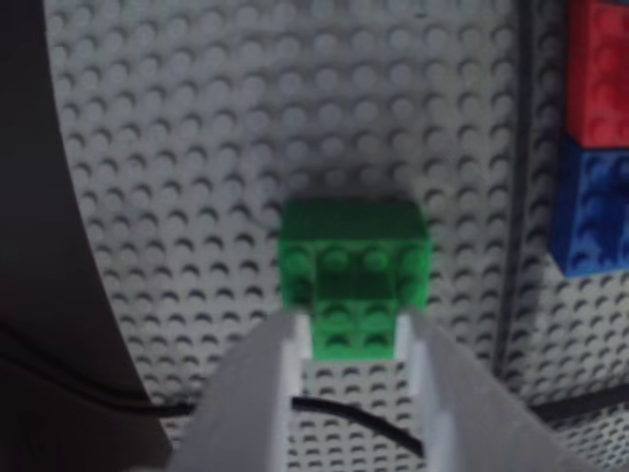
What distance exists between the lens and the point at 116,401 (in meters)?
0.193

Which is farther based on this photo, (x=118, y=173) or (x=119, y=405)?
(x=119, y=405)

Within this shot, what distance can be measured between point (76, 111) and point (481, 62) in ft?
0.495

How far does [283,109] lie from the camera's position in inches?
5.04

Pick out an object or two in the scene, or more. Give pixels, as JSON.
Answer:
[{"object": "cube", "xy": [355, 247]}]

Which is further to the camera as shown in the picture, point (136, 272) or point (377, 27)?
point (136, 272)

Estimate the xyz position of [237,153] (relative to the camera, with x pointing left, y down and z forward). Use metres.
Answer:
(0.020, -0.041, 0.135)

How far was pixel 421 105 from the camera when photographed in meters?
0.127

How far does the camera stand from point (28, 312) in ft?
0.565

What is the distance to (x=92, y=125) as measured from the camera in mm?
134

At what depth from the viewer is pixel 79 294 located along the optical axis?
16.7cm

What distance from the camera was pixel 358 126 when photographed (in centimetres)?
13.0

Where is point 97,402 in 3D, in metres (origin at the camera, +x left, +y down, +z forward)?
(0.106, 0.081, 0.192)

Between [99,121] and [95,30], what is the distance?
0.030 meters

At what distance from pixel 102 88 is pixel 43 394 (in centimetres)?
17.0

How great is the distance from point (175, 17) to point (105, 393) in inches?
7.37

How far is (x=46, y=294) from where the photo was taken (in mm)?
167

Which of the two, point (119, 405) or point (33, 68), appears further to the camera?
point (119, 405)
